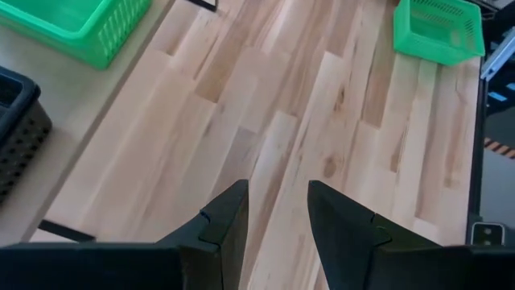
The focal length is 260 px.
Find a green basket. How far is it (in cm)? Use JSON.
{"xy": [437, 24], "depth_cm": 52.8}
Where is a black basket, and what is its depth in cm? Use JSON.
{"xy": [26, 123], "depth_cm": 16.1}
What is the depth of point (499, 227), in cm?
37.5
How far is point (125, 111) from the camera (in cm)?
36.3
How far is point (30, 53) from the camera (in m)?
0.21
